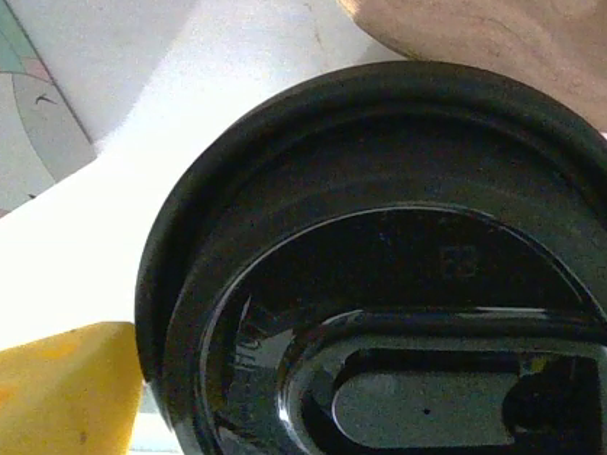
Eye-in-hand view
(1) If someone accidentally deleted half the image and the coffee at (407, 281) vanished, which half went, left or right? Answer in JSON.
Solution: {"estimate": "right"}
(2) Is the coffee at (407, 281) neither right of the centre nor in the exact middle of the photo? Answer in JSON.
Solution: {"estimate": "no"}
